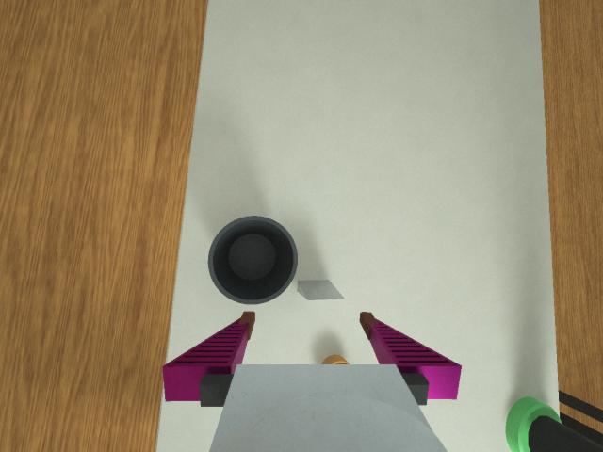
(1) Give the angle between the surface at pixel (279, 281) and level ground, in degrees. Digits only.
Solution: 85
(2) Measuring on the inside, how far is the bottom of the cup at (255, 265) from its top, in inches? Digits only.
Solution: 2.8
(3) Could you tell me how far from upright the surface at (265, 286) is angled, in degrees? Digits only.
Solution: 8
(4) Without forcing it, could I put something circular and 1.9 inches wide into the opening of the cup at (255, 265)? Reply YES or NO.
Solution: YES
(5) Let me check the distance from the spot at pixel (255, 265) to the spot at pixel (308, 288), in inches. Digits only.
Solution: 2.8
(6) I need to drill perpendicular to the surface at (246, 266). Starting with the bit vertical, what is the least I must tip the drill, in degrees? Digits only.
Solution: 0
